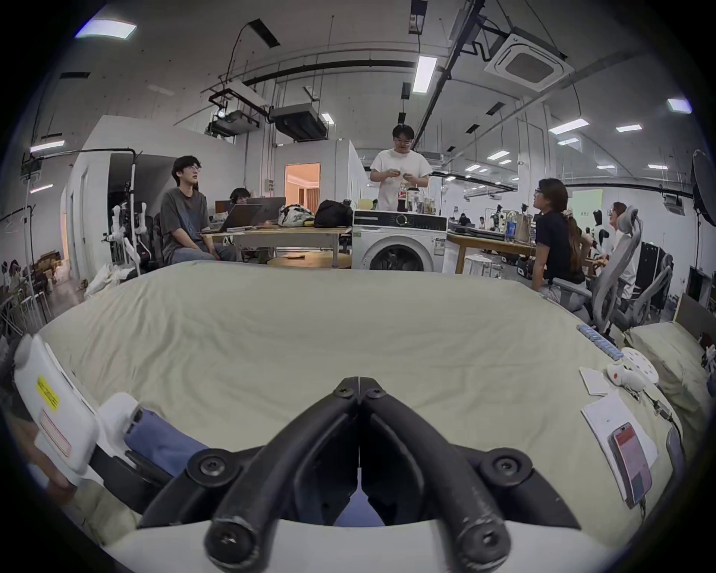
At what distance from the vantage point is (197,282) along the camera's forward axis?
2.275ft

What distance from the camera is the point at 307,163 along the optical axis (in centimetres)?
542.5

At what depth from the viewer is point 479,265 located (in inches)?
84.37

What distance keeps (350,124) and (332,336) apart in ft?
28.900

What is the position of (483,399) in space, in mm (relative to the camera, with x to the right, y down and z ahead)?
(189, 169, 254)

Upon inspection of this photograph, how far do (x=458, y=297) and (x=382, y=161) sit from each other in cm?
138.8

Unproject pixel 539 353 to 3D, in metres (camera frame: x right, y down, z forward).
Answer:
(0.403, 0.147, 0.343)

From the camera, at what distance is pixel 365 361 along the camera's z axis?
0.351m

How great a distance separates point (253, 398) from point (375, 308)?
0.383m

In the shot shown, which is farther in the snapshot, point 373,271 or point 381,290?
point 373,271

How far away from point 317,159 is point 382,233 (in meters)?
5.503

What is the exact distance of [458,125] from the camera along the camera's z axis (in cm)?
611.7

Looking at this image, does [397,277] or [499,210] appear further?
[499,210]

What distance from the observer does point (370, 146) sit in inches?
278.18

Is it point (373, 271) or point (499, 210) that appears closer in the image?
point (373, 271)

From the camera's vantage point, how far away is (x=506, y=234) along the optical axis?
1.114 metres

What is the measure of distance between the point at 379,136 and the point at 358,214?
7786 mm

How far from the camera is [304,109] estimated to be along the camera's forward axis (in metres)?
3.665

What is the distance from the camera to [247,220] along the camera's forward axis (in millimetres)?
1235

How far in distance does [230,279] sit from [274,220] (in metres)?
0.791

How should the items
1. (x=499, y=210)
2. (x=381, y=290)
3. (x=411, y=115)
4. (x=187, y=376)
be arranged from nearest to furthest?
(x=187, y=376) → (x=381, y=290) → (x=499, y=210) → (x=411, y=115)

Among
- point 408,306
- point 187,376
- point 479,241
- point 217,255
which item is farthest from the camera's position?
point 217,255

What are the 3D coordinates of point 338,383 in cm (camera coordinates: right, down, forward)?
(-2.9, 14.5, 29.7)
